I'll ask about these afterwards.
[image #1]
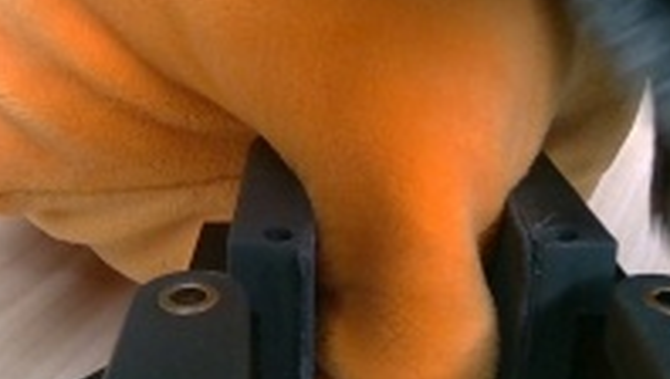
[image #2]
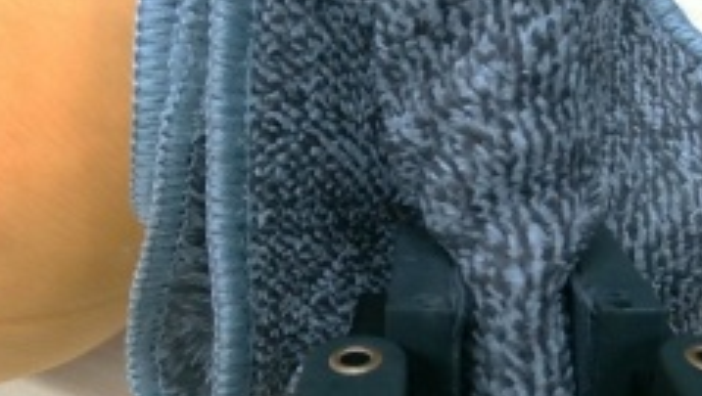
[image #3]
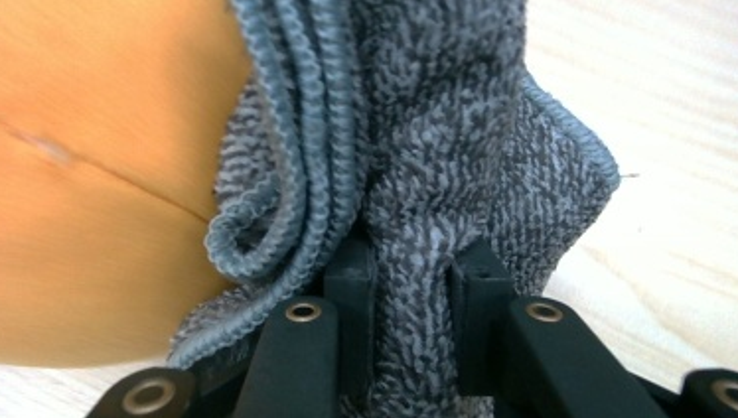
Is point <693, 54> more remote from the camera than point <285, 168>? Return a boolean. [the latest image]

true

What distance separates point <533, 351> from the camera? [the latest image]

roughly 6.0 cm

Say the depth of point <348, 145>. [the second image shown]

roughly 9.3 cm

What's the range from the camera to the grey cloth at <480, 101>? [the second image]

roughly 8.1 cm

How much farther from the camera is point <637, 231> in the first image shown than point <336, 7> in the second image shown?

14.9 cm

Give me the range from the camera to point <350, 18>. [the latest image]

roughly 7.2 cm

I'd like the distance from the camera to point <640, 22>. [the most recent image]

roughly 21.4 cm

